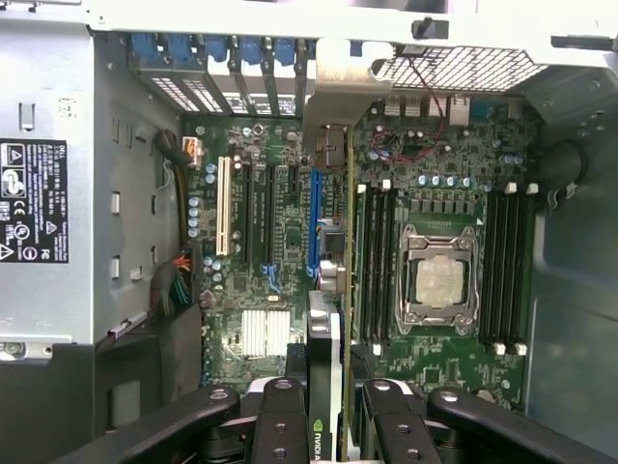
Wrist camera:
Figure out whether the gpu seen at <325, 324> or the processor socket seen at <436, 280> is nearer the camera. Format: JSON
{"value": "gpu"}
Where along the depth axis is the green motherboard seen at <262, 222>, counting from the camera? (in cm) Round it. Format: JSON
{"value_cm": 35}
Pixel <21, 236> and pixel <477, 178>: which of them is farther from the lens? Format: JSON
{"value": "pixel <477, 178>"}
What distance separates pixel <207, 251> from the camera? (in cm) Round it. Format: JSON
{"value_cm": 34}
